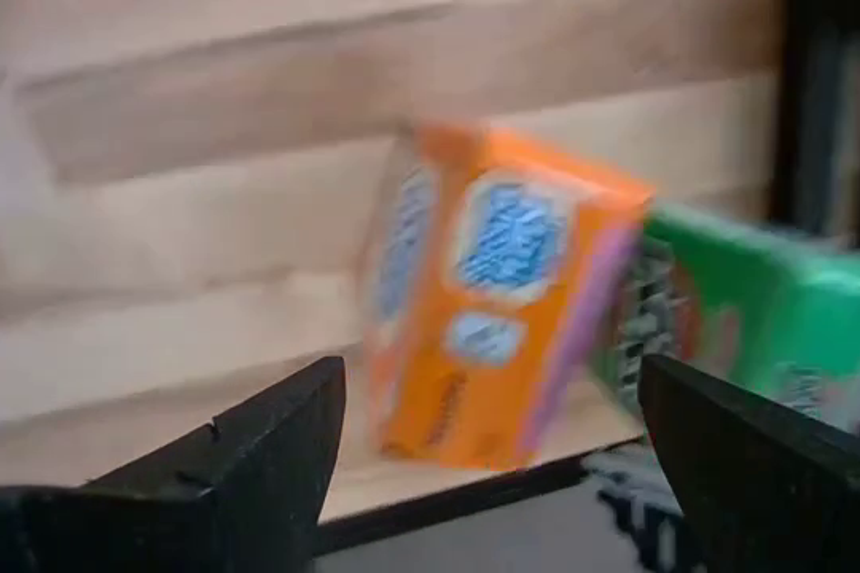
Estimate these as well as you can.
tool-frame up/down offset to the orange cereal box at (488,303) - 1.6 cm up
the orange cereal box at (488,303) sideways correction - 0.3 cm left
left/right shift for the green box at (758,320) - 7.0 cm right
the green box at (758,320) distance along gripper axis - 2.7 cm
